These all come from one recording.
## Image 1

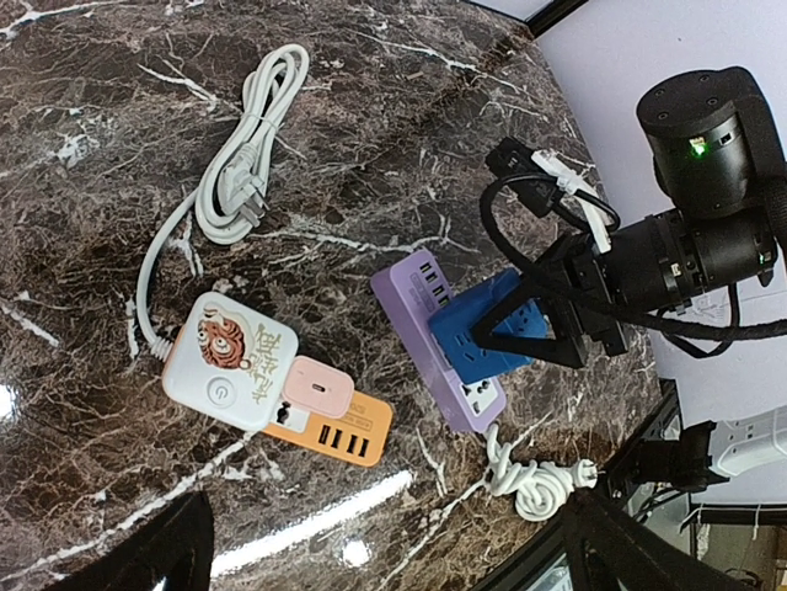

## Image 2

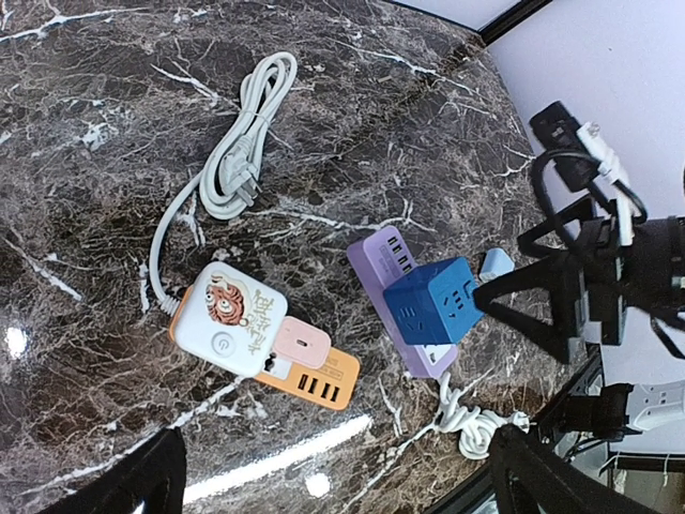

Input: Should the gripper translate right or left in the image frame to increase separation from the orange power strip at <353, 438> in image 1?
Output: Right.
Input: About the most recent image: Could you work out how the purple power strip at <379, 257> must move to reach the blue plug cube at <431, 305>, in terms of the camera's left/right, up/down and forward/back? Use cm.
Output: 3.6cm to the right / 3.9cm down / 5.5cm back.
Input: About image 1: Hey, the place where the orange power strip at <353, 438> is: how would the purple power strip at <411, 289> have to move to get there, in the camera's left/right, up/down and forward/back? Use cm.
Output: 4.2cm to the left / 10.2cm down / 5.3cm back.
